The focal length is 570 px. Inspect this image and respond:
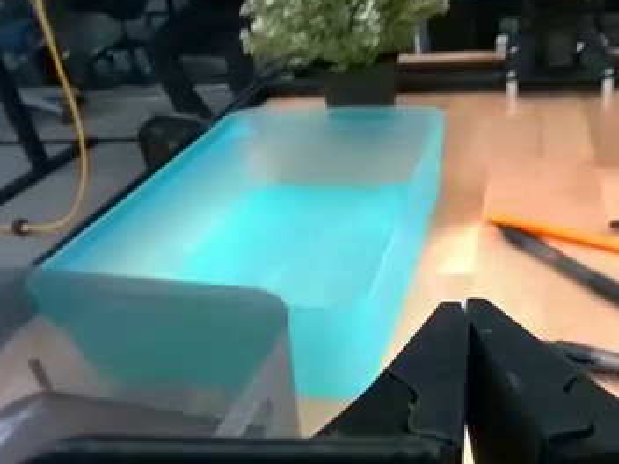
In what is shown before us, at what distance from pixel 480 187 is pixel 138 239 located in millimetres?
262

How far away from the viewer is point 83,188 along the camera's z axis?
109.87 inches

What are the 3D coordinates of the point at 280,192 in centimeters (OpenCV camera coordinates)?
(-2.3, -3.5, 50.9)

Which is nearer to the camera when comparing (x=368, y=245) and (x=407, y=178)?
(x=368, y=245)

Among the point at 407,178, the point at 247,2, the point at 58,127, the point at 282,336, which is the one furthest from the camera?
the point at 58,127

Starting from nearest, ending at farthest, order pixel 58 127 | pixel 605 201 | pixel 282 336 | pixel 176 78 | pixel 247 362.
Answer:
pixel 282 336, pixel 247 362, pixel 605 201, pixel 176 78, pixel 58 127

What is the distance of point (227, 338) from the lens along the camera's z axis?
0.873 ft

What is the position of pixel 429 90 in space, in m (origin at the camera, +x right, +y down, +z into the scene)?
(0.147, -0.173, 0.678)

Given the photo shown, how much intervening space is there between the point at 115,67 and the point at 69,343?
392.3 cm

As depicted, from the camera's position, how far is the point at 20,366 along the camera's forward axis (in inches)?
13.18

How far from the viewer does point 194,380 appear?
0.303m

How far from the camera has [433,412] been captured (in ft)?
0.205

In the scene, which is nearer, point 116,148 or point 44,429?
point 44,429

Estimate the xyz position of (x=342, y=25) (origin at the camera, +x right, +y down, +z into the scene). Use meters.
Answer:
(0.029, -0.176, 0.486)

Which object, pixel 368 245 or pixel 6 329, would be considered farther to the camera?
pixel 368 245

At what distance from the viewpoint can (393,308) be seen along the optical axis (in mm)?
319

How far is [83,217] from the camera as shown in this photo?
2514mm

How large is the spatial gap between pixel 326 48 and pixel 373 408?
1.525ft

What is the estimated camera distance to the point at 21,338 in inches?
12.87

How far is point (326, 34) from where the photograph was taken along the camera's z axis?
0.491 metres

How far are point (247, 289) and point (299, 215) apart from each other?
0.221 metres

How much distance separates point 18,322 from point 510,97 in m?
0.519

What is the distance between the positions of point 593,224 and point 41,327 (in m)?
0.350
